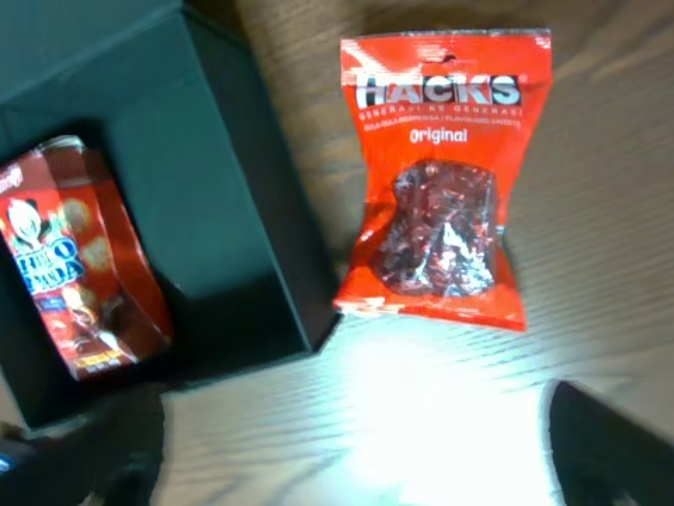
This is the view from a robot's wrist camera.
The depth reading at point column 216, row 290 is 32 centimetres.
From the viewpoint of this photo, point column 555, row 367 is 28 centimetres away.
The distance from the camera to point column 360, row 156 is 29 centimetres.
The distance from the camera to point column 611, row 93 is 25 centimetres.
